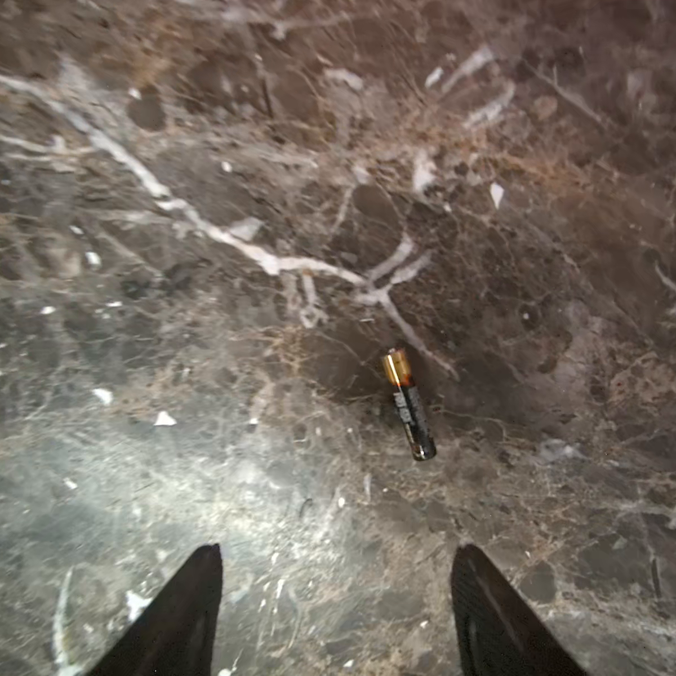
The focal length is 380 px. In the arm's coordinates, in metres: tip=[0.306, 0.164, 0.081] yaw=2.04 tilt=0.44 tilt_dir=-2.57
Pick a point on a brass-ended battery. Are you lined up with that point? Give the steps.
Brass-ended battery: pixel (396, 364)
Spot straight below the gripper: (338, 471)
Offset right in the image ≈ 0.025 m
Offset up in the image ≈ 0.043 m
Image right, in the arm's axes = (cos(yaw), sin(yaw)) = (cos(2.04), sin(2.04)) = (-0.452, 0.892)
Image up, in the arm's axes = (-sin(yaw), cos(yaw)) = (-0.892, -0.452)
Move = offset right × image right + offset up × image up = 0.025 × (-0.452, 0.892) + 0.043 × (-0.892, -0.452) = (-0.050, 0.003) m
New position = tip + move = (0.306, 0.164) + (-0.050, 0.003) = (0.256, 0.167) m
Distance to move = √((-0.050)² + 0.003²) = 0.050 m
Lined up (within 0.02 m)? 0.050 ≥ 0.02, so no
